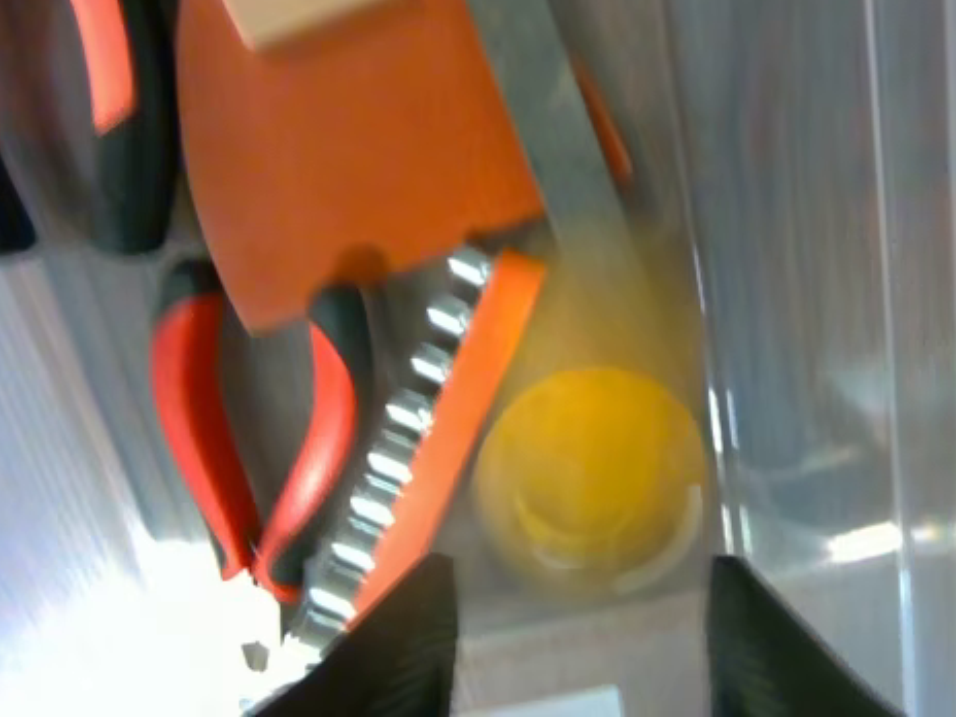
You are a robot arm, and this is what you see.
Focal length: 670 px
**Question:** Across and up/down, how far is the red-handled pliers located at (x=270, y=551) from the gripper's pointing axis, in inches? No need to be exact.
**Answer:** left by 3 inches, down by 2 inches

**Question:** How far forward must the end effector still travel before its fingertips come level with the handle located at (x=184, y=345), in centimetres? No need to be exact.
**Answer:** 7 centimetres

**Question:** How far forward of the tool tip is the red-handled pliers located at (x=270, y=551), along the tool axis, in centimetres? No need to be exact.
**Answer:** 6 centimetres

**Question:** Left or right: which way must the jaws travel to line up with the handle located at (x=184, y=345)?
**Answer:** left

